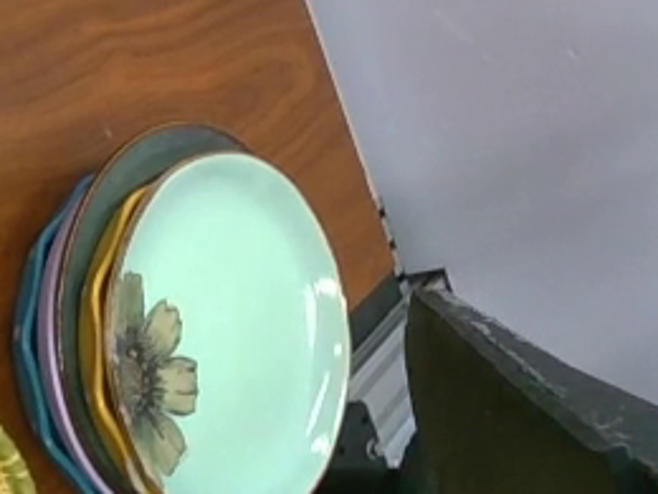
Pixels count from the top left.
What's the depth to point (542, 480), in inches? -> Estimated at 4 inches.
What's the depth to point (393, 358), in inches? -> Estimated at 32 inches.
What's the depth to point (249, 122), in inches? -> Estimated at 28 inches.
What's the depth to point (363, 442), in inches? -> Estimated at 29 inches.
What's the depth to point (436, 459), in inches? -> Estimated at 5 inches.
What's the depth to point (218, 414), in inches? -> Estimated at 21 inches.
